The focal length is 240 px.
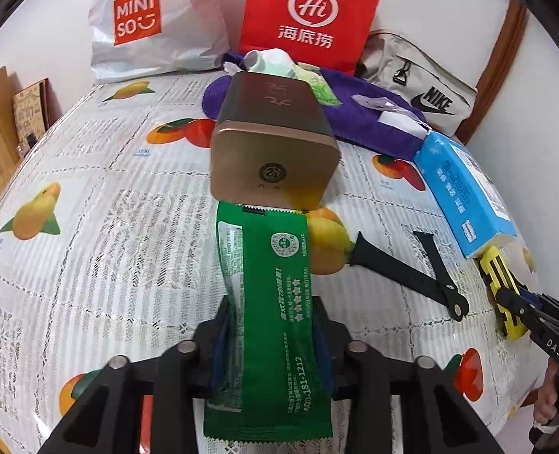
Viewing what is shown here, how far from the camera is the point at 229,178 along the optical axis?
14.9cm

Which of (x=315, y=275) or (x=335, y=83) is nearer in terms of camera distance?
(x=315, y=275)

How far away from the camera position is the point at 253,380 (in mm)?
82

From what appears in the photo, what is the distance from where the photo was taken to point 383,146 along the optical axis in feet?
0.846

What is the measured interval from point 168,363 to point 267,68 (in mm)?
338

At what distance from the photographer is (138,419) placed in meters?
0.046

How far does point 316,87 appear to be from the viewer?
260 mm

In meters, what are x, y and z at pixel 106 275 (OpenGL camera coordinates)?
(-0.107, -0.028, -0.113)

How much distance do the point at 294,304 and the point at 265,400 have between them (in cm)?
4.7

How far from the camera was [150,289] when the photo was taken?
0.384ft

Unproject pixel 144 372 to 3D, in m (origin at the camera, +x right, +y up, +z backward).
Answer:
(-0.047, -0.051, -0.061)

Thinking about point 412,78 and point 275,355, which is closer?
point 275,355

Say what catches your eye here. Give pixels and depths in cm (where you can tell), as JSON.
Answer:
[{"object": "dark tin box", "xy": [275, 146], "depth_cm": 13.3}, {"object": "long green packet", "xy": [265, 302], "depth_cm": 10.3}, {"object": "table", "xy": [84, 226], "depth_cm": 12.7}, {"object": "white shopping bag", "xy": [149, 24]}]

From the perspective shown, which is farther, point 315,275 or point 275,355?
point 315,275

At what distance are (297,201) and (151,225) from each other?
105mm

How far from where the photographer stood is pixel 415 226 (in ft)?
0.676

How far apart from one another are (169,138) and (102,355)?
19.5 centimetres

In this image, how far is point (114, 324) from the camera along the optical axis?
99 millimetres
